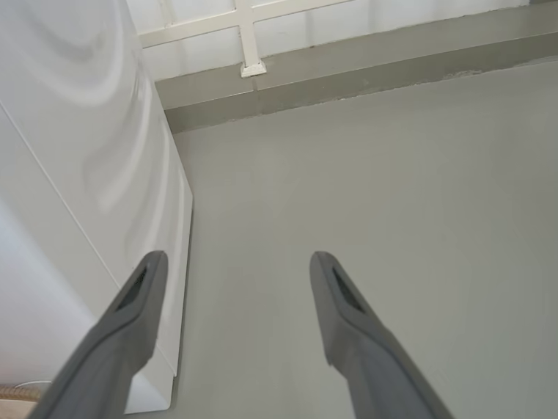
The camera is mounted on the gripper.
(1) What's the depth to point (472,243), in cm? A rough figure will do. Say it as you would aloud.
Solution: Sixty centimetres.
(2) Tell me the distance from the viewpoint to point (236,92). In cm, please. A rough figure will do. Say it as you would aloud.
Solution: One hundred three centimetres.
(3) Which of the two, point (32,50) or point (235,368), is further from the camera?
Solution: Point (235,368).
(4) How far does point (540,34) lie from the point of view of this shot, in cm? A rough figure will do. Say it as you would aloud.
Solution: One hundred two centimetres.
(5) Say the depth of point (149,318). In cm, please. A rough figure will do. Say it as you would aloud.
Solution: Eight centimetres.
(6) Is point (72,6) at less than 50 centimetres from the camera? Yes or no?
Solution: Yes.
